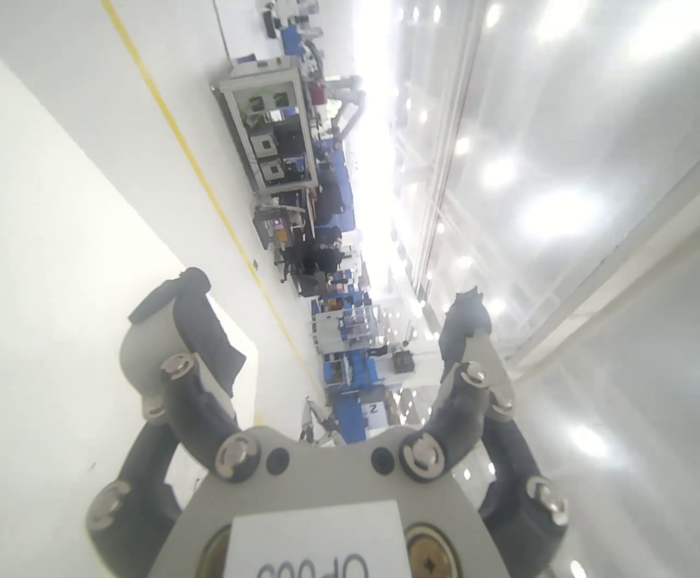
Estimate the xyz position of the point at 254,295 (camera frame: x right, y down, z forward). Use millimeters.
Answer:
(-966, 101, 2862)

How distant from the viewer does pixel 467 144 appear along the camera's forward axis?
4804mm

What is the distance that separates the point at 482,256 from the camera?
504.0 cm

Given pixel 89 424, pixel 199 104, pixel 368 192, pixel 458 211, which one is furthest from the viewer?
pixel 368 192

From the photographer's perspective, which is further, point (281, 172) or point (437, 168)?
point (437, 168)

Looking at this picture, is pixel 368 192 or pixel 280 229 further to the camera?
pixel 368 192

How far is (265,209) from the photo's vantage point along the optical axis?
334.2 centimetres

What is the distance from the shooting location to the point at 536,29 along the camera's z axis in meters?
3.195

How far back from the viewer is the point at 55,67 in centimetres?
104.4

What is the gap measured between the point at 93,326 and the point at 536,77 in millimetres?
5159

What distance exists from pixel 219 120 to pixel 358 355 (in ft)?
18.977

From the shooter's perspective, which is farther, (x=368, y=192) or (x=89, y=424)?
(x=368, y=192)

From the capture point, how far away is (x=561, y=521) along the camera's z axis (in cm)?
6.2

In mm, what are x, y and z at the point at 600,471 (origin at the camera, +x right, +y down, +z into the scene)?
(3880, 2704, 3582)

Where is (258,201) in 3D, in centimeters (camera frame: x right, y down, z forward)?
(-109.4, -121.0, 343.0)

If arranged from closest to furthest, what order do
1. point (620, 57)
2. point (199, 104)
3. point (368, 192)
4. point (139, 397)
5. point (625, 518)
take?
1. point (139, 397)
2. point (199, 104)
3. point (620, 57)
4. point (625, 518)
5. point (368, 192)

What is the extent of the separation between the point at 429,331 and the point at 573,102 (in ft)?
17.453

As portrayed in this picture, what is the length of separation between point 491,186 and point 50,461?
5581mm

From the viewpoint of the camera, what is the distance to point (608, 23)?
250.6cm

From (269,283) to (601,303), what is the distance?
482.6 cm

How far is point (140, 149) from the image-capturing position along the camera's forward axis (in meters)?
1.452

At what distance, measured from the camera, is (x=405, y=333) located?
6.953 metres

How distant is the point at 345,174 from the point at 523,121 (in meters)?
2.718
